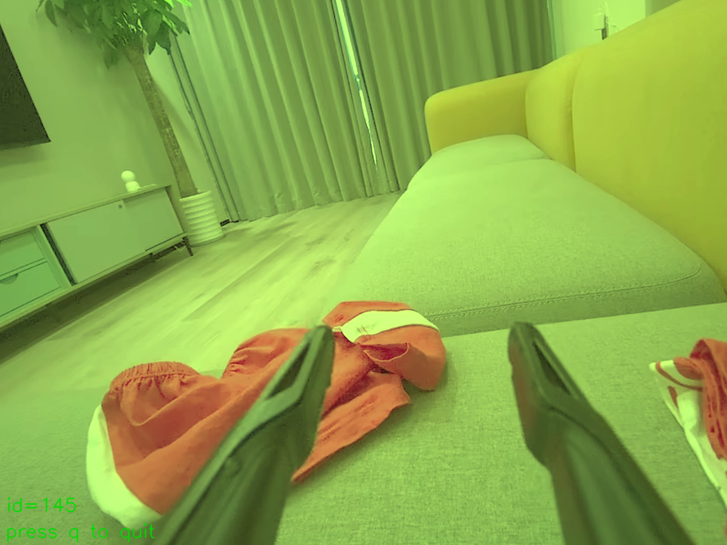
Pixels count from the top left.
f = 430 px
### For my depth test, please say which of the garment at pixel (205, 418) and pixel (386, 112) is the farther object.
Pixel (386, 112)

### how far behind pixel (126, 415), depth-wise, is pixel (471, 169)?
Roughly 44.9 in

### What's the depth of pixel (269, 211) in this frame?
Roughly 160.0 in

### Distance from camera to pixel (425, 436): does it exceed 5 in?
Yes

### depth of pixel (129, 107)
Roughly 129.4 in

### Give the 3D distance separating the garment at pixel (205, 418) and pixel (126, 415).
Roughly 2.3 in

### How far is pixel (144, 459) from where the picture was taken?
Roughly 11.1 in

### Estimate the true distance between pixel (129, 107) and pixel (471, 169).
Roughly 111.4 in

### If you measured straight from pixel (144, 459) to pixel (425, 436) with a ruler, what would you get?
Roughly 7.1 in

